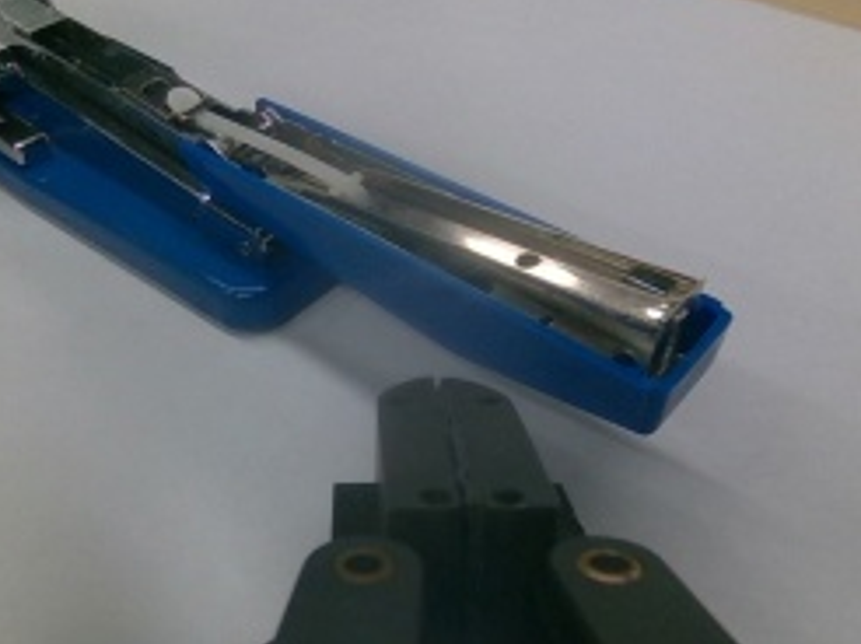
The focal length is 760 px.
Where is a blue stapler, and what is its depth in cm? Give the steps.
Pixel: (239, 201)
Edge pixels: (270, 326), (354, 142)
Size in pixels = sqrt((354 - 270)^2 + (326 - 142)^2) = 202 px
Actual size: about 4.3 cm
Distance from the camera = focal length * actual size / size in pixels = 760 * 4.3 / 202 = 16.2 cm
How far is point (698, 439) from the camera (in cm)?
14.7
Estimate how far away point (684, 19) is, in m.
0.261
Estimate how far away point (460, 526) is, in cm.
7.3
